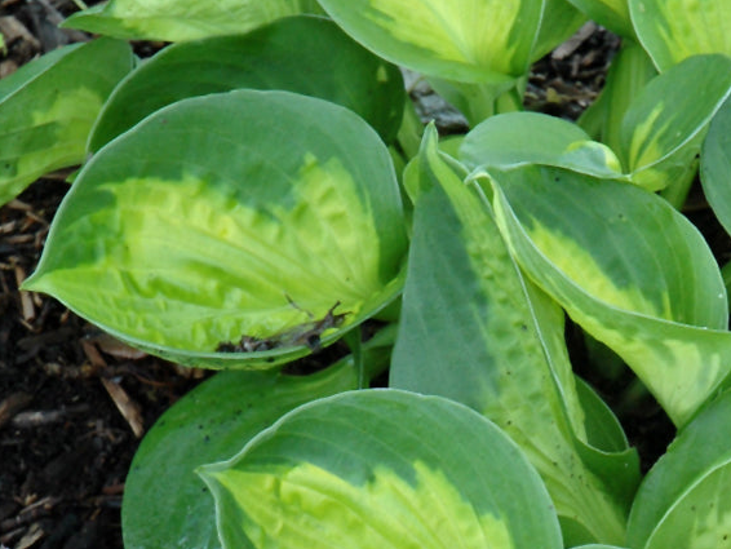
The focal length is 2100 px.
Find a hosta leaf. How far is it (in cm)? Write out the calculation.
Location: (495, 346)
Opposite edges: (421, 156), (603, 540)
Apparent span = √((603 − 421)² + (540 − 156)²) = 425 px
True span ≈ 13.4 cm
Distance from the camera = focal length × true span ÷ apparent span = 2100 × 13.4 ÷ 425 = 66.2 cm
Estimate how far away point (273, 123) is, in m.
0.693
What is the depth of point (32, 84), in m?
0.725
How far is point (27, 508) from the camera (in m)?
0.814
